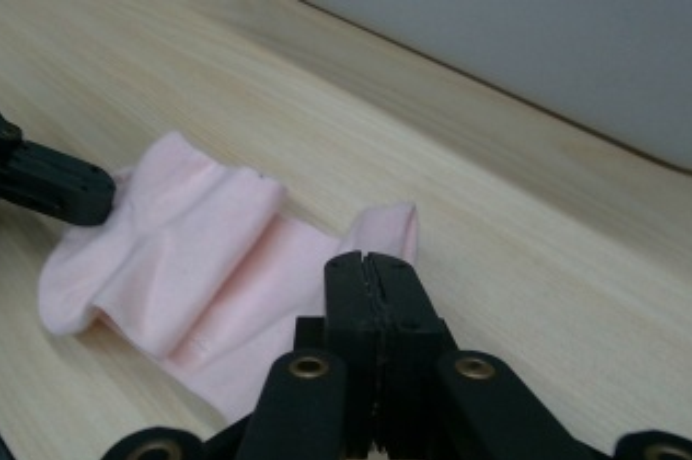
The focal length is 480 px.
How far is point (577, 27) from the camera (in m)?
0.174
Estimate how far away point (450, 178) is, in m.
0.209
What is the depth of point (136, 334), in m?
0.172
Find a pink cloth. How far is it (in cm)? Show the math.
Location: (195, 270)
Endpoints: (173, 374), (271, 178)
Apparent span = sqrt((271 - 173)^2 + (374 - 178)^2) = 219 px
Physical span ≈ 8.5 cm
Distance from the camera = focal length * physical span / apparent span = 480 * 8.5 / 219 = 18.6 cm
